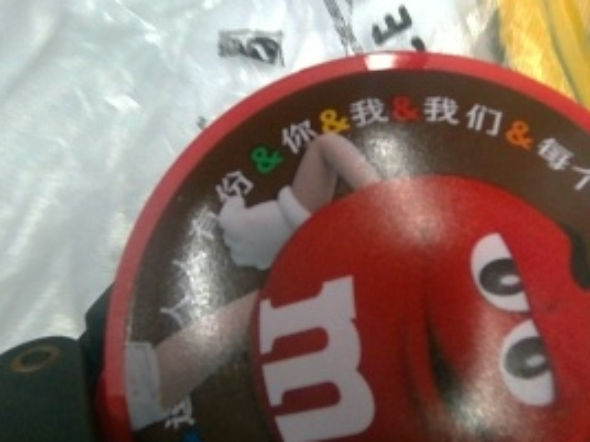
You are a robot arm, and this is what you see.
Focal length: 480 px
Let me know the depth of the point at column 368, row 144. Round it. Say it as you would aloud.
five centimetres
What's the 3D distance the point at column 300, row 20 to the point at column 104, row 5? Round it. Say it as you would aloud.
six centimetres
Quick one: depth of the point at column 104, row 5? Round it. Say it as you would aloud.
thirteen centimetres
